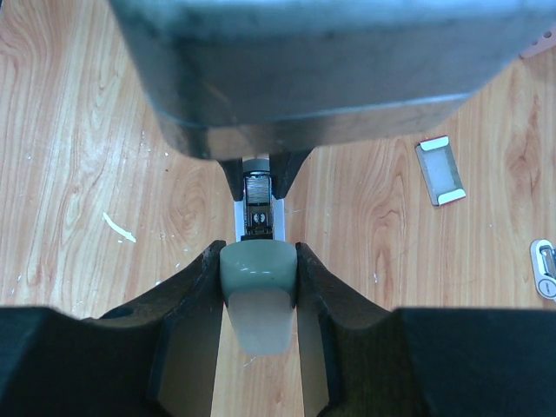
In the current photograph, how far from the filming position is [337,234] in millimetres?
331

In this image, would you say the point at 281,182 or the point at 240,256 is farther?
the point at 281,182

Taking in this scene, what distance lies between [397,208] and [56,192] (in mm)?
314

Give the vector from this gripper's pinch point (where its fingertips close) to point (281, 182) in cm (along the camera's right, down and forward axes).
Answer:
(0.9, -3.2, 2.7)

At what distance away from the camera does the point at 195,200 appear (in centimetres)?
29.5

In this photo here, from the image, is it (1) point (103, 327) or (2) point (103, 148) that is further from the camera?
(2) point (103, 148)

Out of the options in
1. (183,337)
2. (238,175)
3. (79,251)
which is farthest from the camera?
(79,251)

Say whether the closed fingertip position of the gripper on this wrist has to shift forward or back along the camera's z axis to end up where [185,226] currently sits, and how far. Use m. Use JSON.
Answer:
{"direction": "forward", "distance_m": 0.142}

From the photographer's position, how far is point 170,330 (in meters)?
0.07

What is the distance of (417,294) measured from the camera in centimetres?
35.0

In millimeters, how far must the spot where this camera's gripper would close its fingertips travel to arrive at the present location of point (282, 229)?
43

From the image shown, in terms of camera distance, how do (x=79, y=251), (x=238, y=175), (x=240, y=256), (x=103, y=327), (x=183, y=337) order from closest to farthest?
1. (x=103, y=327)
2. (x=183, y=337)
3. (x=240, y=256)
4. (x=238, y=175)
5. (x=79, y=251)

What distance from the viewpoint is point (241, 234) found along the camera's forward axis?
0.19m

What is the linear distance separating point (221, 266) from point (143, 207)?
18.9cm

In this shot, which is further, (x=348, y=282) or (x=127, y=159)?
(x=348, y=282)

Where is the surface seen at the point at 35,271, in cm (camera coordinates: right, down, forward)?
(-18.3, 5.0, 25.5)

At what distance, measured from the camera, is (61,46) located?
276mm

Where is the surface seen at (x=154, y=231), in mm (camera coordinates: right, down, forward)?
(-102, 21, 283)

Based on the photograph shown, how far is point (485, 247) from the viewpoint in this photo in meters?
0.38

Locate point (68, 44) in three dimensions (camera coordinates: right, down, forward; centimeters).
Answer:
(-17.2, -13.4, 27.8)

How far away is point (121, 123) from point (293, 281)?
9.26 inches

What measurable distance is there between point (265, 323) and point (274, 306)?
17mm

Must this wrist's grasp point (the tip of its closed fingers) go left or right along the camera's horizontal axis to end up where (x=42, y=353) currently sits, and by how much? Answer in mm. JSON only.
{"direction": "left", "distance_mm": 18}

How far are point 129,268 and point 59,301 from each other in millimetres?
55

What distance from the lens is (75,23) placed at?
0.28 meters

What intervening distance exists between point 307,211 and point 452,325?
292 mm

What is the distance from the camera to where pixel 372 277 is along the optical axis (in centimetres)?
33.7
